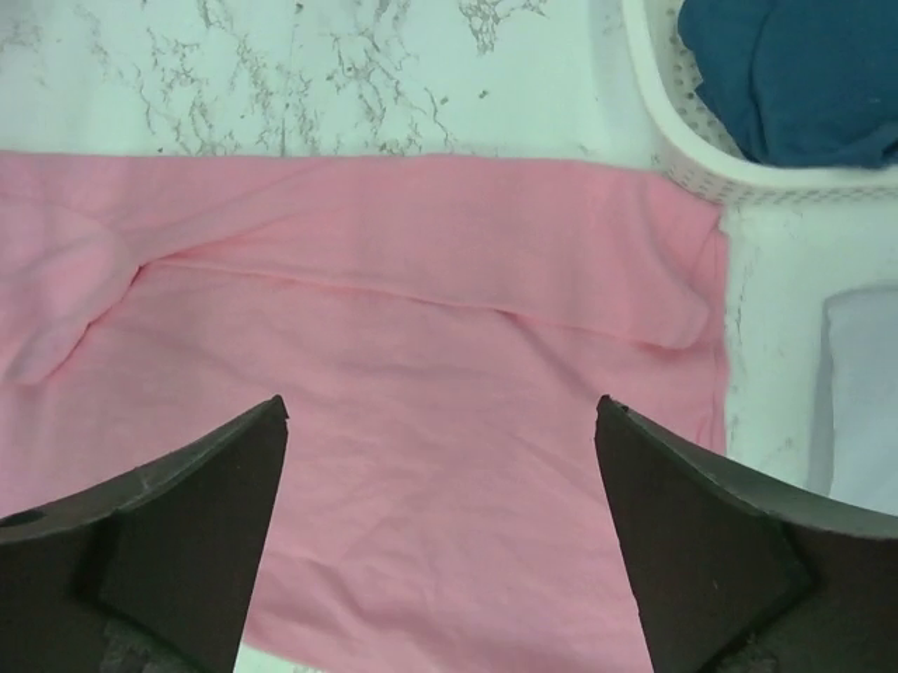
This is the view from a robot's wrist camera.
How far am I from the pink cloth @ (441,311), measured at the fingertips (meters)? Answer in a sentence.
That's about 0.222 m.
